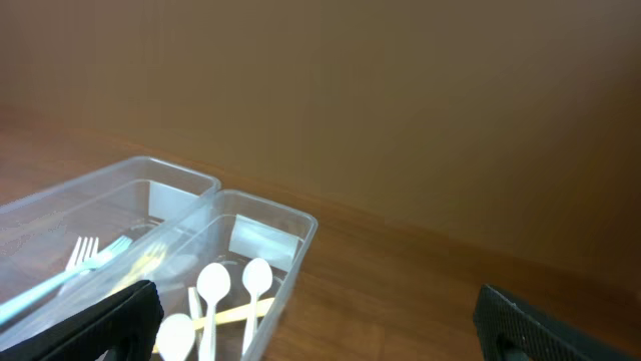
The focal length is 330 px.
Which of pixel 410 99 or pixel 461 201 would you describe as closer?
pixel 410 99

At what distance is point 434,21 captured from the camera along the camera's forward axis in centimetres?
50.9

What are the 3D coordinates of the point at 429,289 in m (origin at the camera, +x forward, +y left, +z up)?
(0.482, -0.166, -0.163)

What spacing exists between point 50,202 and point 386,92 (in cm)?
49.2

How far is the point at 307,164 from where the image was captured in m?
0.652

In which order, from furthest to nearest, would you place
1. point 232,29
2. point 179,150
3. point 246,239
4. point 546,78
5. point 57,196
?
1. point 179,150
2. point 232,29
3. point 546,78
4. point 246,239
5. point 57,196

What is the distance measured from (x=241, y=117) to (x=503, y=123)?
0.475 meters

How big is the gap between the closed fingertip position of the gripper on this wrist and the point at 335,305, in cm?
34.1

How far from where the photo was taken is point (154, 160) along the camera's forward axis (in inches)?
17.31

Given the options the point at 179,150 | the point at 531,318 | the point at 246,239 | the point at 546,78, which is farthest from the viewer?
the point at 179,150

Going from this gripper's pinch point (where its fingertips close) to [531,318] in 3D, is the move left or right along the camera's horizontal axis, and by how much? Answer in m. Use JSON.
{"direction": "right", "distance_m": 0.048}

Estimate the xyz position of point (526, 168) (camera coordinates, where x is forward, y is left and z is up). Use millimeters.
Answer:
(563, -365, 18)

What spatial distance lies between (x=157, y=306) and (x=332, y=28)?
21.39 inches

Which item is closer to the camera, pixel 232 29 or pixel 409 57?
pixel 409 57

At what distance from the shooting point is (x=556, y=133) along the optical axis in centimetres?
53.2

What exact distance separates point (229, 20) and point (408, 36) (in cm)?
31.4

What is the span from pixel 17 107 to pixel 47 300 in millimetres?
680

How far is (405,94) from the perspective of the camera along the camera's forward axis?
56.2 centimetres

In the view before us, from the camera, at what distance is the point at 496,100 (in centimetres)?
53.3

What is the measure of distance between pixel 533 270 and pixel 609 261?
0.450 ft

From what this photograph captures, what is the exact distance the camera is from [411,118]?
575mm

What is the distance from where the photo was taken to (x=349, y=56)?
1.833ft

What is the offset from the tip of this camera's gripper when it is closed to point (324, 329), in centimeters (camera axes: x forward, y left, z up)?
(27.8, -0.8, -13.8)

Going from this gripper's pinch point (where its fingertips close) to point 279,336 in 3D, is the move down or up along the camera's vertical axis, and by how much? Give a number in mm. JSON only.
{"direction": "down", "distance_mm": 135}

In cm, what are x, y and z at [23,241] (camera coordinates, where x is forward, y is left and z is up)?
(32.6, 29.8, -6.2)

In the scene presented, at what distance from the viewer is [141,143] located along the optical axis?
0.719m

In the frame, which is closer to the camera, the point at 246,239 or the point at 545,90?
the point at 246,239
